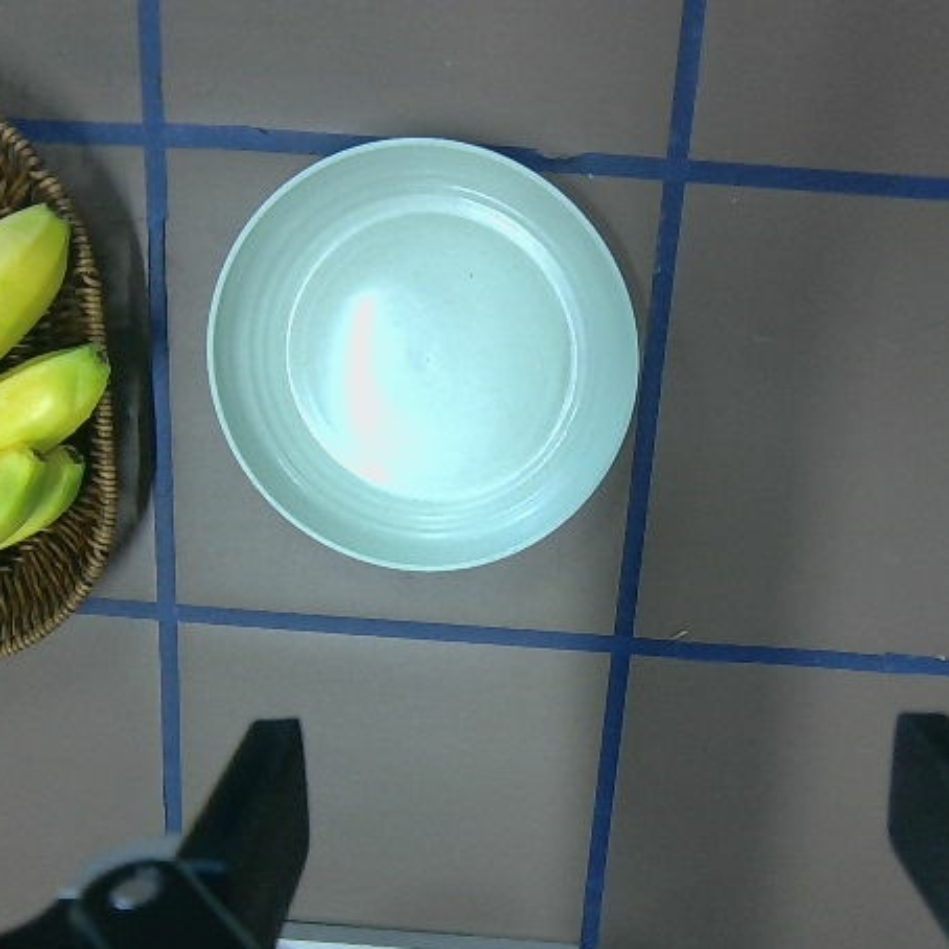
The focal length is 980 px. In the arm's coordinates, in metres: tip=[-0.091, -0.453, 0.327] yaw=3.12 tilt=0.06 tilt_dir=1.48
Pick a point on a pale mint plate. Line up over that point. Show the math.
Pale mint plate: pixel (421, 354)
Going straight down, the gripper lands at: (567, 407)
Offset right in the image: about -0.070 m
Offset up in the image: about 0.026 m
Image right, in the arm's axes = (cos(yaw), sin(yaw)) = (cos(3.12), sin(3.12)) = (-1.000, 0.022)
Image up, in the arm's axes = (-sin(yaw), cos(yaw)) = (-0.022, -1.000)
Move = offset right * image right + offset up * image up = -0.070 * (-1.000, 0.022) + 0.026 * (-0.022, -1.000) = (0.069, -0.028) m
New position = tip + move = (-0.091, -0.453) + (0.069, -0.028) = (-0.022, -0.481) m
Length of the move = sqrt(0.069^2 + (-0.028)^2) = 0.074 m
Lined up before the move (within 0.02 m)? 0.074 >= 0.02, so no
